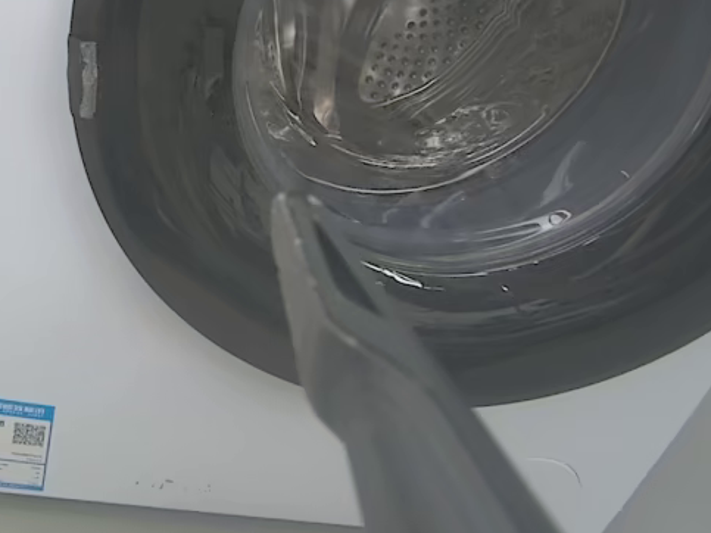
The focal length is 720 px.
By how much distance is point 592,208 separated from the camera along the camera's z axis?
554 millimetres

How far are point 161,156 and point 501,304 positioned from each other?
0.874 feet

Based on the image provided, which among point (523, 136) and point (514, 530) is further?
point (523, 136)

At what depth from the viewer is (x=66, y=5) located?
1.267ft

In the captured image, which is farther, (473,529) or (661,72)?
(661,72)

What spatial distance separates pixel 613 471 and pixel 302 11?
53.6cm

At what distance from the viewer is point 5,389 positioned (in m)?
0.559

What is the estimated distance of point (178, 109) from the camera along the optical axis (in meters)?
0.424

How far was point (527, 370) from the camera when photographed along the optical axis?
584 millimetres

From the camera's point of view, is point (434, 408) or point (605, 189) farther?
point (605, 189)

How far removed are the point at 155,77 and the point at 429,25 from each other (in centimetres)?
19.2

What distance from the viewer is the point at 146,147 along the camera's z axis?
1.399ft

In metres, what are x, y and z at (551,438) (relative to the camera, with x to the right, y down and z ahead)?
(0.162, 0.147, 0.722)

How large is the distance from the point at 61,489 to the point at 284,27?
46.2 cm

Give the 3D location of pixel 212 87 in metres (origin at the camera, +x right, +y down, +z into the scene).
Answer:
(-0.084, -0.108, 0.430)

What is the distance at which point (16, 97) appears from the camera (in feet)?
1.358

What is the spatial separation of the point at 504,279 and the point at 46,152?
33.0cm

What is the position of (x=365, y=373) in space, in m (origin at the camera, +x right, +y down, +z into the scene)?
(0.001, 0.010, 0.076)

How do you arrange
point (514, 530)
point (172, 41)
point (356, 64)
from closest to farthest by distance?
point (514, 530)
point (172, 41)
point (356, 64)

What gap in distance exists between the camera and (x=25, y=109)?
0.420 meters

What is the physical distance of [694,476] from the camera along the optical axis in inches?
40.16

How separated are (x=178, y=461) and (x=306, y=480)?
12.0 cm

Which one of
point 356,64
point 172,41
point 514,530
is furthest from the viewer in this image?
point 356,64
